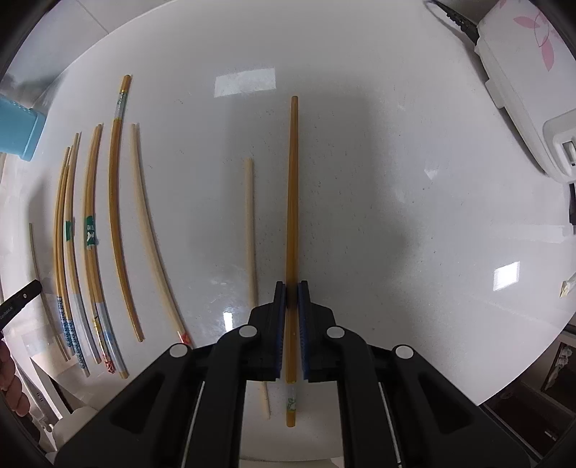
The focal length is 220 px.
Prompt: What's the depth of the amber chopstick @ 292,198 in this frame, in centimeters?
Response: Depth: 13.0 centimeters.

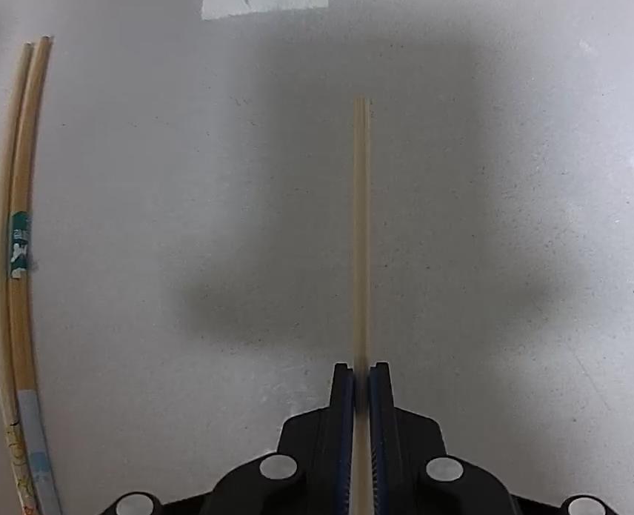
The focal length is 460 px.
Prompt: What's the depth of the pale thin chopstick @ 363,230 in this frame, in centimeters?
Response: Depth: 15.8 centimeters.

